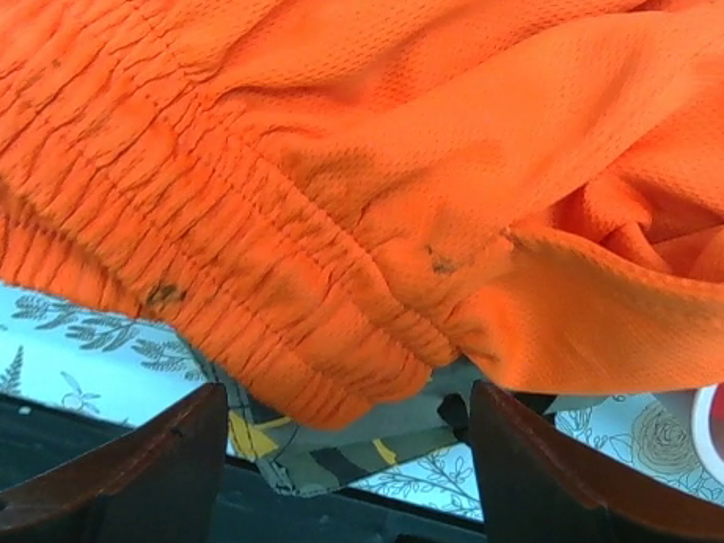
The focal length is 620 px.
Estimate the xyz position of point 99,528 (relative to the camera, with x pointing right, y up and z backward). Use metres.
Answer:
(-0.032, -0.031, -0.073)

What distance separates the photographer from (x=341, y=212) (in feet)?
0.46

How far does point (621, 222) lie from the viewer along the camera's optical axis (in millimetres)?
146

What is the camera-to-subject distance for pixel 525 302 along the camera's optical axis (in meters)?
0.15

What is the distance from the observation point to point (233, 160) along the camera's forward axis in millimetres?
137

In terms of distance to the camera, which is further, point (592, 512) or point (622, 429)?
point (622, 429)

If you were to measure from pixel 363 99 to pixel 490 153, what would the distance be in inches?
1.20

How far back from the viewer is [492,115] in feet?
0.44

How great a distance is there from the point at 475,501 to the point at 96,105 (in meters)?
0.22

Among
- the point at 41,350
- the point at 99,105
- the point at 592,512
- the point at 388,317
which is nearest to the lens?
the point at 592,512

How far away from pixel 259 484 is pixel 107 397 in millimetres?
75

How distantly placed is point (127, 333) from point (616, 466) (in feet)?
0.67

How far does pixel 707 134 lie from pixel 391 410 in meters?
0.13

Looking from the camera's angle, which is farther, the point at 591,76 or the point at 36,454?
the point at 36,454

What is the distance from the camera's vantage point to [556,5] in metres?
0.14

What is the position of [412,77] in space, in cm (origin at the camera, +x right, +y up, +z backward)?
(1.1, 4.3, -14.0)

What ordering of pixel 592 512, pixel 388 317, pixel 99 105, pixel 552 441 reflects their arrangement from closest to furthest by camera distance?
1. pixel 592 512
2. pixel 552 441
3. pixel 99 105
4. pixel 388 317

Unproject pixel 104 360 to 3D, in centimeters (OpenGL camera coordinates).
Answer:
(-10.6, -3.6, -24.9)

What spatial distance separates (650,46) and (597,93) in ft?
0.04

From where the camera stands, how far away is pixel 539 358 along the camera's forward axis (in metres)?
0.16

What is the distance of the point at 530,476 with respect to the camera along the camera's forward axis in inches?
3.78

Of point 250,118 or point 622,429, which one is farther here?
point 622,429

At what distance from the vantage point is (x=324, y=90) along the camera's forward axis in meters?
0.14
